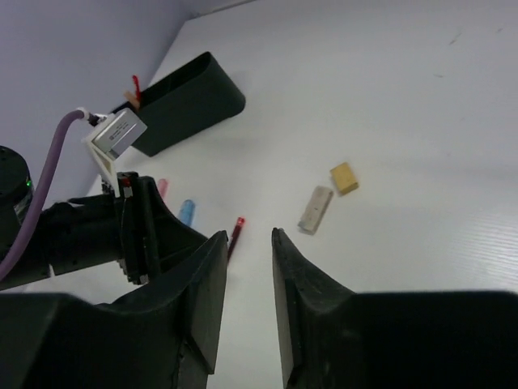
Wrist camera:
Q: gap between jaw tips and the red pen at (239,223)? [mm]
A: The fingertips are 278 millimetres from the red pen at (239,223).
